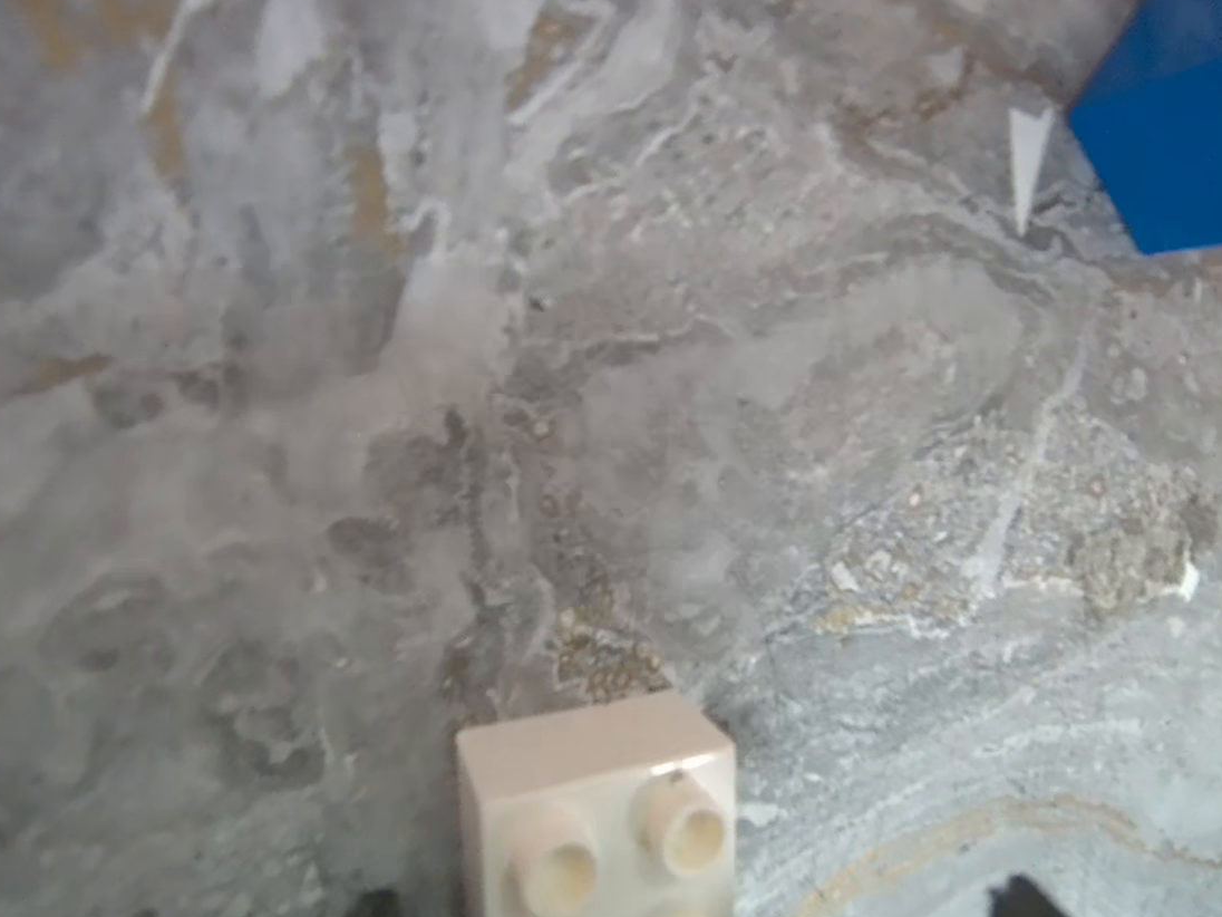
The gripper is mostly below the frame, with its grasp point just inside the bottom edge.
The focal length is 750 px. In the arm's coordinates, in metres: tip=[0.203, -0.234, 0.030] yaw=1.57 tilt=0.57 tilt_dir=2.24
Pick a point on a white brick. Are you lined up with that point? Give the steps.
White brick: at (603, 915)
Where the gripper would land: (697, 910)
Gap right in the image ~ -0.012 m
Gap up in the image ~ 0.001 m
Image right, in the arm's axes = (cos(yaw), sin(yaw)) = (cos(1.57), sin(1.57)) = (0.001, 1.000)
Image up, in the arm's axes = (-sin(yaw), cos(yaw)) = (-1.000, 0.001)
Move = gap right * image right + gap up * image up = -0.012 * (0.001, 1.000) + 0.001 * (-1.000, 0.001) = (-0.001, -0.012) m
Target = tip + move = (0.203, -0.234) + (-0.001, -0.012) = (0.202, -0.246) m
Distance to move = sqrt((-0.001)**2 + (-0.012)**2) = 0.012 m
Lined up (within 0.02 m)? 0.012 < 0.02, so yes
